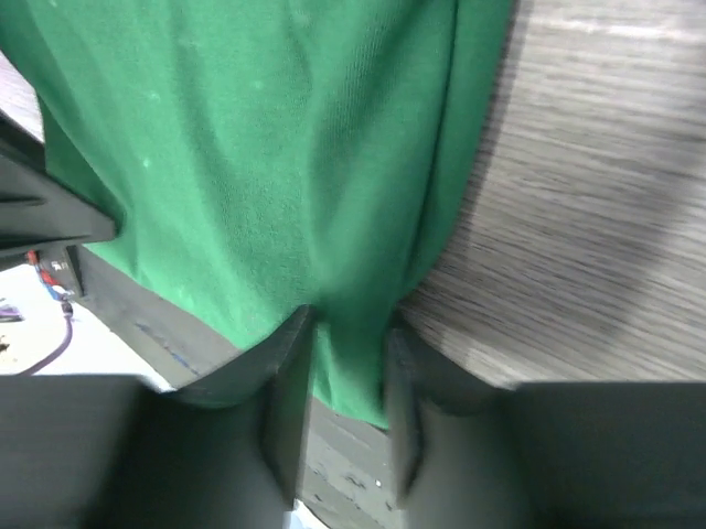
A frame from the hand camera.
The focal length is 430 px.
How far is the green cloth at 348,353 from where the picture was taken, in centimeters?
14.0
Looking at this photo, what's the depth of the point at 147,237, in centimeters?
22.1
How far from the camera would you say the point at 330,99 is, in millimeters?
109
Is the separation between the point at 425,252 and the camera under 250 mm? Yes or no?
yes
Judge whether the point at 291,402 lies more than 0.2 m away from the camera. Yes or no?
no
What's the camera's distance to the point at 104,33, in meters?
0.176
